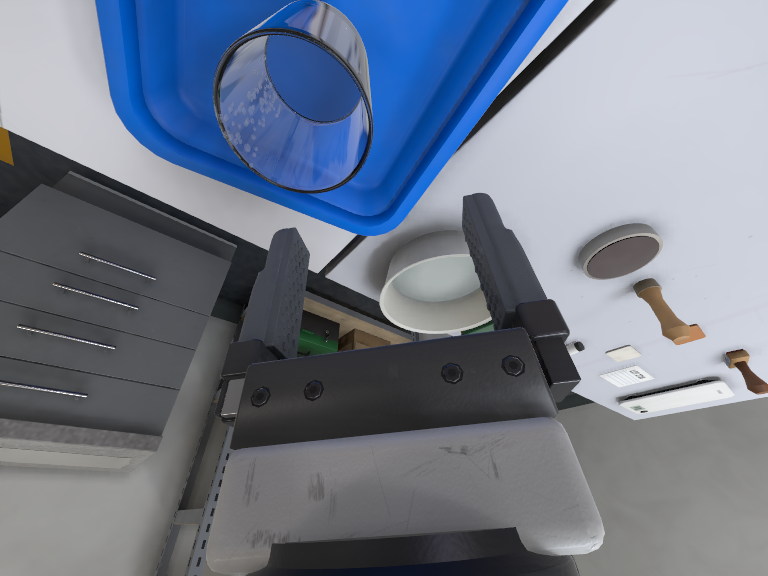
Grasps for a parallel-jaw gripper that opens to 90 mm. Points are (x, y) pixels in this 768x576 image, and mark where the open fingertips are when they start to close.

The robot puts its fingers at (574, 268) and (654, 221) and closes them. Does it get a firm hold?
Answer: Yes

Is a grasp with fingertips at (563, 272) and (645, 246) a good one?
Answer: No

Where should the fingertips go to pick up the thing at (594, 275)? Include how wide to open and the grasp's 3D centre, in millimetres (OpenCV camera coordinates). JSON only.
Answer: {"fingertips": [[576, 268], [661, 229]], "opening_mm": 90, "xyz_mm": [279, -45, 360]}

